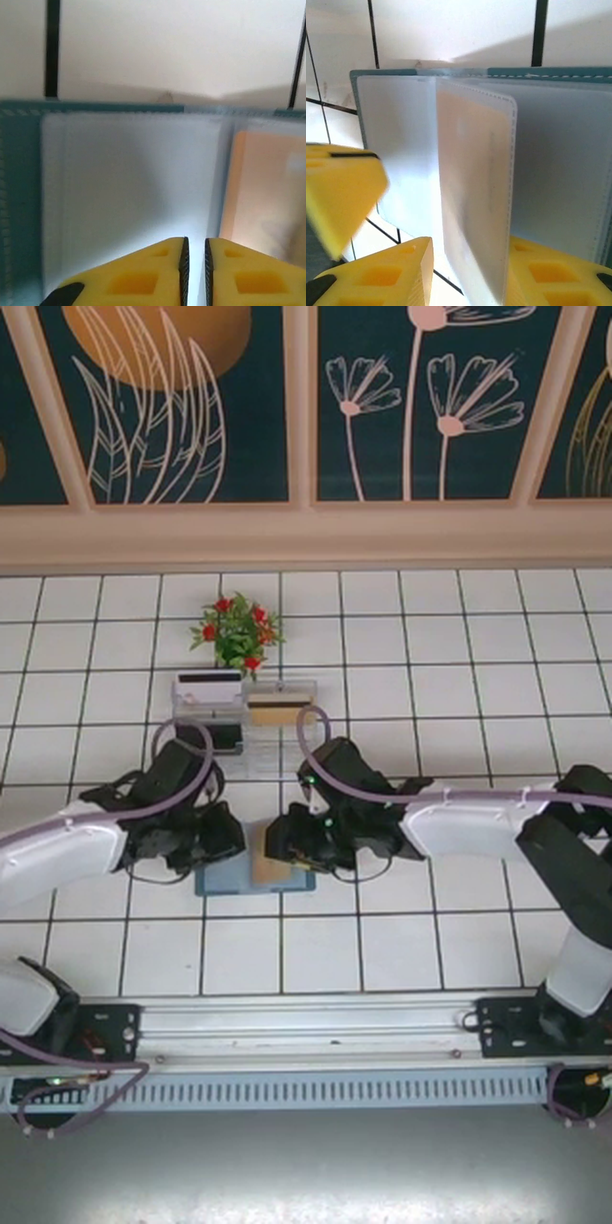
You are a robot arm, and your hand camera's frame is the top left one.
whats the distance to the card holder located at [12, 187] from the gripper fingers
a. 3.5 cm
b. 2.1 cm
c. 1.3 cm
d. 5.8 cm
d. 5.8 cm
